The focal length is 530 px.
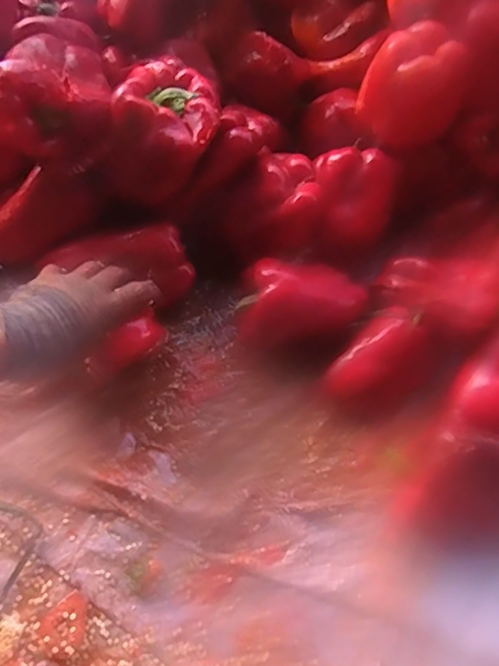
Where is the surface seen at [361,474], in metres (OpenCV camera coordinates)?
(0.106, 0.133, 0.494)

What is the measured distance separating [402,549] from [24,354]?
358mm

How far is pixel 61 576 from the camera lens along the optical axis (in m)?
0.442

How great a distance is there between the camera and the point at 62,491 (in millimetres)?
468

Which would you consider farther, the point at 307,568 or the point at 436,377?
the point at 436,377

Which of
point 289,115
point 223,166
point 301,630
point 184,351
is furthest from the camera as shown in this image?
point 289,115

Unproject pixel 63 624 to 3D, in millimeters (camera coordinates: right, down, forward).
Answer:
(-150, 235, 424)

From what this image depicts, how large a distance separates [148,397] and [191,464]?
0.259 feet

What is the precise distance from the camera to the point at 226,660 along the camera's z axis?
42.3 centimetres

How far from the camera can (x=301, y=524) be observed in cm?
46.9

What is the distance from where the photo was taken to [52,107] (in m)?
0.459

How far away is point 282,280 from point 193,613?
0.295 meters

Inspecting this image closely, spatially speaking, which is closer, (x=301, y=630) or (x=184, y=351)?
(x=301, y=630)

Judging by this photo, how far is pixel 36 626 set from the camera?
0.425 metres

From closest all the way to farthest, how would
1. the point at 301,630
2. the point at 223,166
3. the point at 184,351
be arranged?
the point at 301,630, the point at 223,166, the point at 184,351

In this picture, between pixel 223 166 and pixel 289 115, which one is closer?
pixel 223 166

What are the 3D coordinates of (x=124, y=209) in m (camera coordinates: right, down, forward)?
(-0.134, -0.132, 0.562)

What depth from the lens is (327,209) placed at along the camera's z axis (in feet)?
1.725

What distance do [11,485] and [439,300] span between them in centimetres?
43.9

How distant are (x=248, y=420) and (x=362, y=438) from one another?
0.112 meters

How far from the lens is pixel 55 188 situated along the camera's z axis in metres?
0.495

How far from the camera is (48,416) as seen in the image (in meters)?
0.504

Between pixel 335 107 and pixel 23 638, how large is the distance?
0.593m
